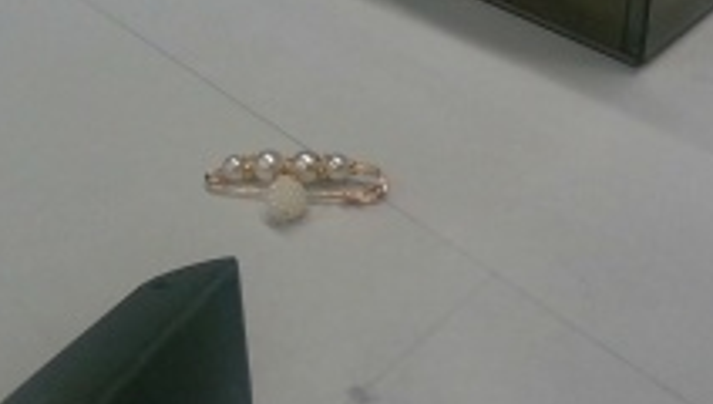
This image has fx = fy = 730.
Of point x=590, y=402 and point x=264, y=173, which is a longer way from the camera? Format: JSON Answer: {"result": "point x=264, y=173"}
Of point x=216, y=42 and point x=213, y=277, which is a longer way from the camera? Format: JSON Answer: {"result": "point x=216, y=42"}
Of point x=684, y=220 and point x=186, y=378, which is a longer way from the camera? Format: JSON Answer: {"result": "point x=684, y=220"}
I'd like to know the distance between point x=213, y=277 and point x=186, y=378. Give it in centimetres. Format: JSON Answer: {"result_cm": 1.3}
